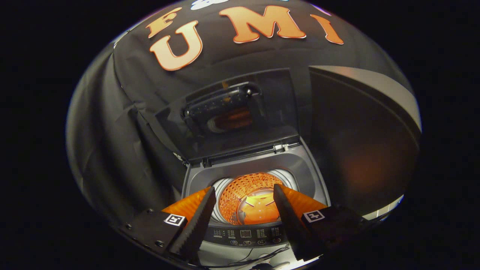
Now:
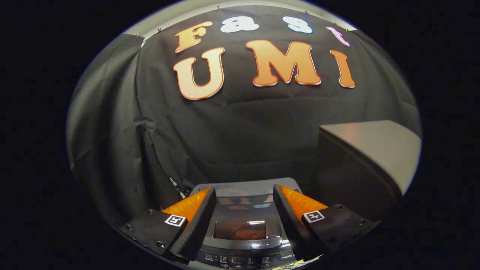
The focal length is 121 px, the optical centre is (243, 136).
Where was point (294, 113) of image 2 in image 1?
[282, 65]
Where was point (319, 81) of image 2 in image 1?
[304, 36]
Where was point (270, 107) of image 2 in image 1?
[256, 60]
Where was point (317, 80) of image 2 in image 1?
[302, 34]
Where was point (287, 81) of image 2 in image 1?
[269, 36]
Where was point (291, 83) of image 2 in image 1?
[274, 38]
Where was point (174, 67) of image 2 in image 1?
[151, 49]
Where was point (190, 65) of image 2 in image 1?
[166, 42]
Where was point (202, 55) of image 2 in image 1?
[176, 31]
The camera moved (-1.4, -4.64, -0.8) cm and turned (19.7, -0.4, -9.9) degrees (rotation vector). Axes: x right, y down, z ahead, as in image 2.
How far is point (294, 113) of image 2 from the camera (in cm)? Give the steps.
Match in image 1: (282, 65)
Lens distortion: too large to triangulate
Depth ~ 55.0 cm
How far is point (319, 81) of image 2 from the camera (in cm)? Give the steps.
Match in image 1: (304, 36)
Lens distortion: too large to triangulate
Depth ~ 47.2 cm
